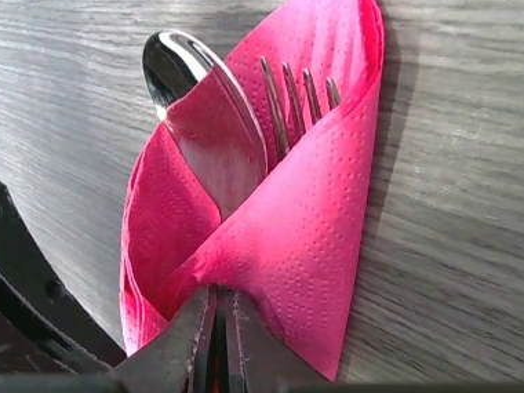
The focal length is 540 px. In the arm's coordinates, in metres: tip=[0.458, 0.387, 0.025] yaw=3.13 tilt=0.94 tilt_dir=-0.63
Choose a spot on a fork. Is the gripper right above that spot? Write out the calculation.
Fork: pixel (277, 116)
Spot straight below the gripper: (242, 294)
Offset right in the image ≈ 0.016 m
Offset up in the image ≈ 0.053 m
Image right, in the arm's axes = (cos(yaw), sin(yaw)) = (cos(3.13), sin(3.13)) = (-1.000, 0.012)
Image up, in the arm's axes = (-sin(yaw), cos(yaw)) = (-0.012, -1.000)
Move = offset right × image right + offset up × image up = 0.016 × (-1.000, 0.012) + 0.053 × (-0.012, -1.000) = (-0.017, -0.053) m
New position = tip + move = (0.458, 0.387) + (-0.017, -0.053) = (0.441, 0.334) m
Distance to move = √((-0.017)² + (-0.053)²) = 0.056 m
Lined up (within 0.02 m)? 0.056 ≥ 0.02, so no
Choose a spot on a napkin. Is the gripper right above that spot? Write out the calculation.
Napkin: pixel (287, 250)
Spot straight below the gripper: (242, 294)
Offset right in the image ≈ 0.028 m
Offset up in the image ≈ 0.026 m
Image right, in the arm's axes = (cos(yaw), sin(yaw)) = (cos(3.13), sin(3.13)) = (-1.000, 0.012)
Image up, in the arm's axes = (-sin(yaw), cos(yaw)) = (-0.012, -1.000)
Move = offset right × image right + offset up × image up = 0.028 × (-1.000, 0.012) + 0.026 × (-0.012, -1.000) = (-0.028, -0.026) m
New position = tip + move = (0.458, 0.387) + (-0.028, -0.026) = (0.430, 0.361) m
Distance to move = √((-0.028)² + (-0.026)²) = 0.038 m
Lined up (within 0.02 m)? 0.038 ≥ 0.02, so no
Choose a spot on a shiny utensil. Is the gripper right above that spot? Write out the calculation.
Shiny utensil: pixel (217, 133)
Spot straight below the gripper: (242, 294)
Offset right in the image ≈ 0.001 m
Offset up in the image ≈ 0.047 m
Image right, in the arm's axes = (cos(yaw), sin(yaw)) = (cos(3.13), sin(3.13)) = (-1.000, 0.012)
Image up, in the arm's axes = (-sin(yaw), cos(yaw)) = (-0.012, -1.000)
Move = offset right × image right + offset up × image up = 0.001 × (-1.000, 0.012) + 0.047 × (-0.012, -1.000) = (-0.002, -0.047) m
New position = tip + move = (0.458, 0.387) + (-0.002, -0.047) = (0.456, 0.340) m
Distance to move = √((-0.002)² + (-0.047)²) = 0.047 m
Lined up (within 0.02 m)? 0.047 ≥ 0.02, so no
